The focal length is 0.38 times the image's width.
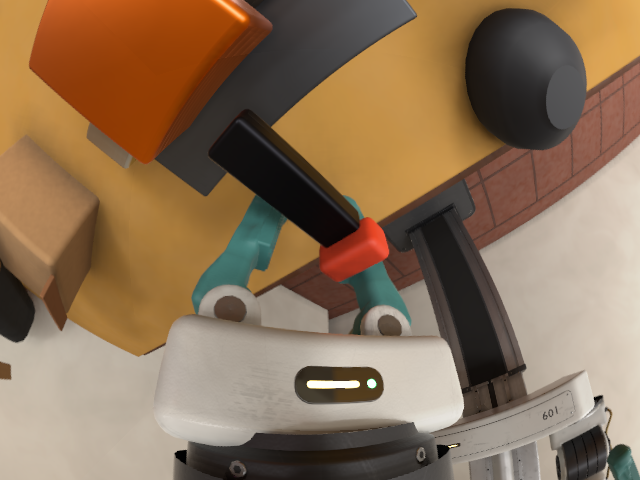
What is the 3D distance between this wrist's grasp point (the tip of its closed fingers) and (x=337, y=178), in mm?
36

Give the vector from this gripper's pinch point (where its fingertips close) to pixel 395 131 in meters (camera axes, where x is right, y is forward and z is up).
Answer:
(0.049, 0.001, 0.044)

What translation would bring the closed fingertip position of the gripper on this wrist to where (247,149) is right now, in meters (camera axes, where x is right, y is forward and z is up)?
(-0.013, -0.063, 0.007)

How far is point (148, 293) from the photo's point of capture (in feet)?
0.82

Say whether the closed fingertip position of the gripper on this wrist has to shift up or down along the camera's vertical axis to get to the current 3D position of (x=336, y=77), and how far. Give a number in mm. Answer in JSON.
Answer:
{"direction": "up", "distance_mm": 64}

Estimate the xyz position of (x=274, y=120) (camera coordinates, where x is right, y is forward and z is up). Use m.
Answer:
(-0.024, 0.118, 0.064)

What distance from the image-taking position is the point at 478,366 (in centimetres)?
50.7

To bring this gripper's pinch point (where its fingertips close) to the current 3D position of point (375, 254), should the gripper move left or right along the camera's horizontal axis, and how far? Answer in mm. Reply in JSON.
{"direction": "right", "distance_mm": 24}

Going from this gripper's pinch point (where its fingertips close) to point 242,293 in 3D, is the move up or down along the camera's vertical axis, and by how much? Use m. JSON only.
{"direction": "down", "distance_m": 0.032}

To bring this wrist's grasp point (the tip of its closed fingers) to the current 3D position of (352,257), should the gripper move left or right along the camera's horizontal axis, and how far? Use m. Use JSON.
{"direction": "right", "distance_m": 0.017}

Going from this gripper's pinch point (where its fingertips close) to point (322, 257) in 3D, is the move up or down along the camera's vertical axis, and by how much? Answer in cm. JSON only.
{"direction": "down", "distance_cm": 2.3}

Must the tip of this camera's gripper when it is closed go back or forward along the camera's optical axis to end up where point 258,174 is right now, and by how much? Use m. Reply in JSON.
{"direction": "back", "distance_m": 0.058}

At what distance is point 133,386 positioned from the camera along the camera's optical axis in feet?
2.10

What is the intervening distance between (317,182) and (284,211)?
1.4 cm

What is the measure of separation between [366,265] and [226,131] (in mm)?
59

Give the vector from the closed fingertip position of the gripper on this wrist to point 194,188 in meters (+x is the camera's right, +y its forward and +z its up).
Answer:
(-0.078, 0.025, 0.018)

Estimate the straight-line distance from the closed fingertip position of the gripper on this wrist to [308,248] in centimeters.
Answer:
7.3

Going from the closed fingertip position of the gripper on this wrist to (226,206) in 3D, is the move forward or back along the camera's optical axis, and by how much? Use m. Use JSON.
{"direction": "forward", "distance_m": 0.038}

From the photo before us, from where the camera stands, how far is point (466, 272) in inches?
27.16
